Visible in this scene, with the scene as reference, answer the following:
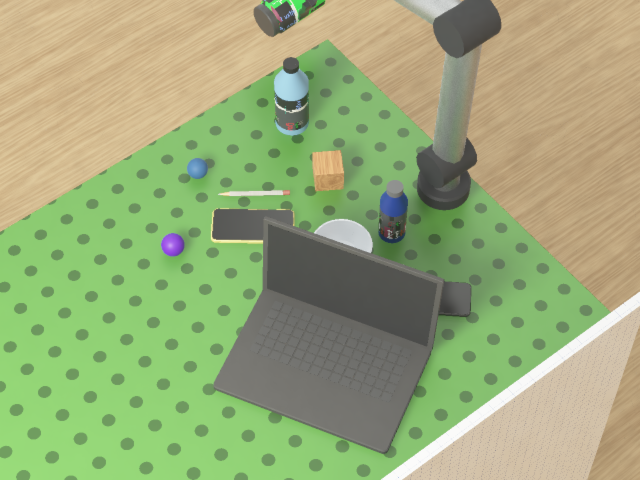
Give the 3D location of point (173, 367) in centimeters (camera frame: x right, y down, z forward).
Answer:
(-25.6, 22.3, 267.4)

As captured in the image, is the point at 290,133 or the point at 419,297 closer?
the point at 419,297

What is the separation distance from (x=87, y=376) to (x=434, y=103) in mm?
1792

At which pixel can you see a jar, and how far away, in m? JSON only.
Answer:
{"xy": [279, 14], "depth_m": 2.946}

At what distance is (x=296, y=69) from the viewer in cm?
283.5

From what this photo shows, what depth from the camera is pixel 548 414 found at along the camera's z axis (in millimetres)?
2719

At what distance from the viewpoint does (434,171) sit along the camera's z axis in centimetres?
278.4

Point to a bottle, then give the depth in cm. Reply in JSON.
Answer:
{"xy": [393, 213], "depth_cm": 274.3}

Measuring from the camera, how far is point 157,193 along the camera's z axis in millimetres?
2885

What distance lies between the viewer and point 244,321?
107.37 inches

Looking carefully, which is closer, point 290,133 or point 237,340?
point 237,340

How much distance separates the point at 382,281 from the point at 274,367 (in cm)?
24.9

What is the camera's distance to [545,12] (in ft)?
14.361

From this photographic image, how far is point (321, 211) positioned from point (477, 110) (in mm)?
1413

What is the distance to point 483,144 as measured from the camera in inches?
161.79

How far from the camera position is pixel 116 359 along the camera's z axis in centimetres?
268.3

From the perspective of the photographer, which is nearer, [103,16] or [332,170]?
[332,170]

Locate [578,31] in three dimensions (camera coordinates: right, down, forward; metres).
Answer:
(0.732, -0.590, 4.337)

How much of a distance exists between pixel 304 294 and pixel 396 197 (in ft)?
0.779
